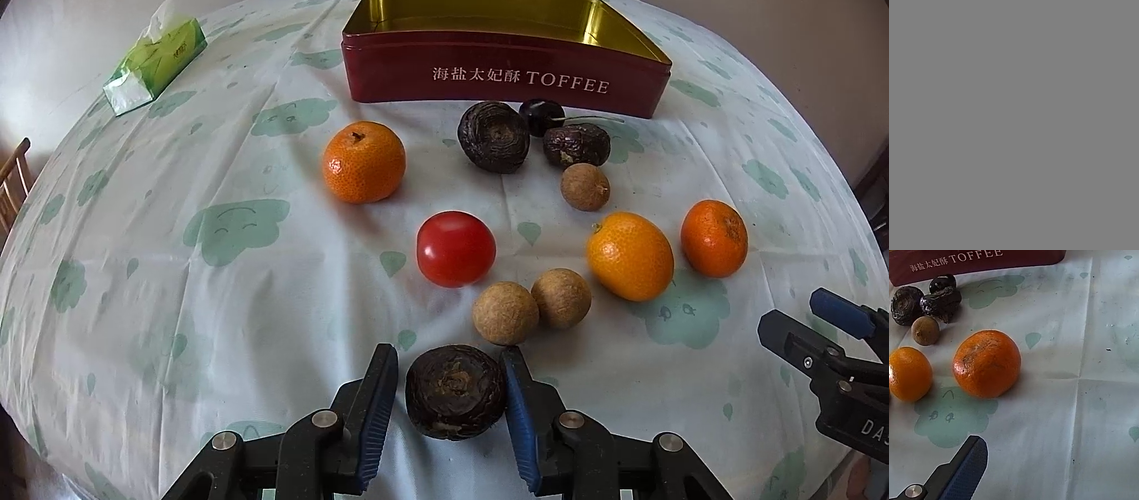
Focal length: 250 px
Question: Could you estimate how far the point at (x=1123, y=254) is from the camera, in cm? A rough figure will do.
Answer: 20 cm

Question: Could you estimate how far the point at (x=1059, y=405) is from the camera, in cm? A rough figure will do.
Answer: 14 cm

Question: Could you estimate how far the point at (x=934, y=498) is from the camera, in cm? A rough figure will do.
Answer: 8 cm

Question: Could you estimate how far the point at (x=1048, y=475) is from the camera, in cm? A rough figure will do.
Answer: 12 cm

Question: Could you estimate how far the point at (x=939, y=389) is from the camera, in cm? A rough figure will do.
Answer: 18 cm

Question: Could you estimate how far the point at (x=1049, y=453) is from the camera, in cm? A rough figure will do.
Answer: 13 cm

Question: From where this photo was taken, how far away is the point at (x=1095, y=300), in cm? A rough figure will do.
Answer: 18 cm

